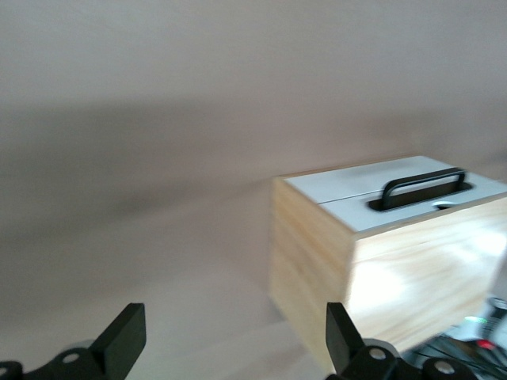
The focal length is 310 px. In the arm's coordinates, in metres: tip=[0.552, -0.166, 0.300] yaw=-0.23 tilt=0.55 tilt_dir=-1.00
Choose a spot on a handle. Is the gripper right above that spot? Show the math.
Handle: at (451, 172)
Where the gripper would land: (157, 150)
Error right in the picture ≈ 0.398 m
Error up in the picture ≈ -0.050 m
Picture right, in the arm's axes = (cos(yaw), sin(yaw)) = (cos(-0.23), sin(-0.23)) = (0.974, -0.228)
Picture up, in the arm's axes = (-sin(yaw), cos(yaw)) = (0.228, 0.974)
Move = error right × picture right + error up × picture up = 0.398 × (0.974, -0.228) + (-0.050) × (0.228, 0.974) = (0.376, -0.139) m
Goal = tip + move = (0.552, -0.166) + (0.376, -0.139) = (0.928, -0.305) m
Distance to move = √(0.376² + (-0.139)²) = 0.401 m
Lined up (within 0.02 m)? 0.401 ≥ 0.02, so no
